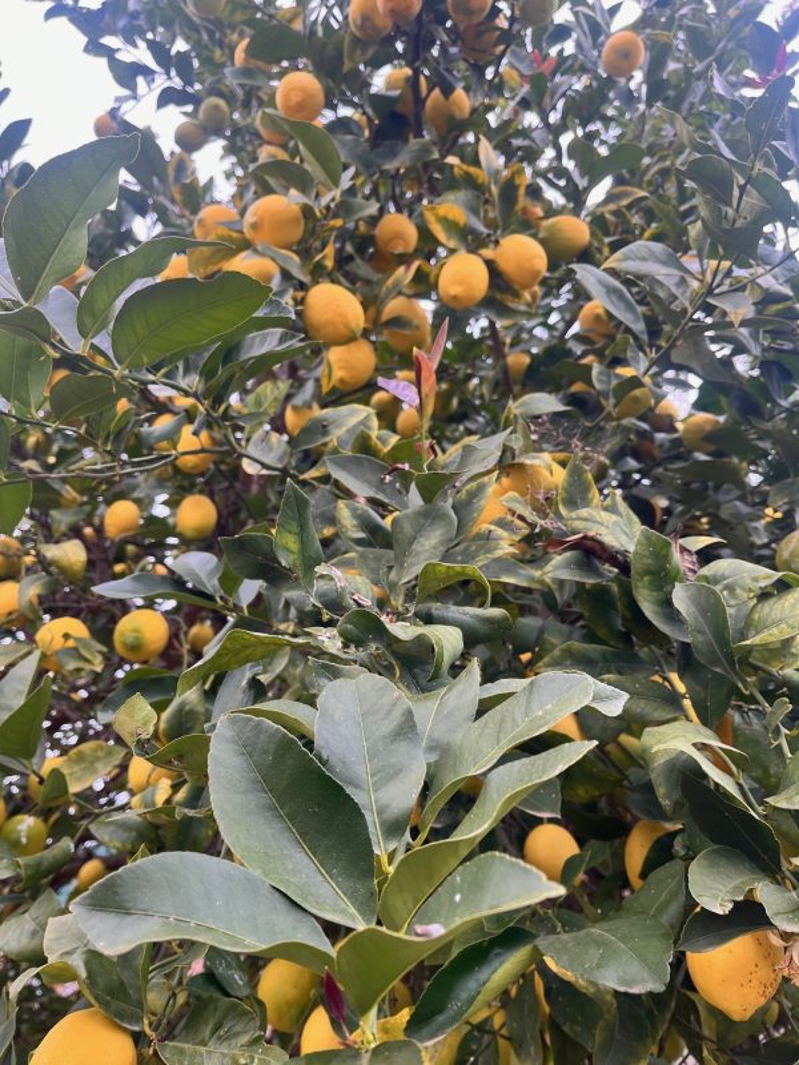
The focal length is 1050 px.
What's the grasp width for the ripe yellow lemon at x=738, y=973, in inches? Digits only.
2.3
Tell me how long the green leaf at x=197, y=909 is, end to end. In inches, please. Digits only.
4.2
Is it the green leaf at x=197, y=909 or the ripe yellow lemon at x=738, y=973 that's farther from the camera?
ripe yellow lemon
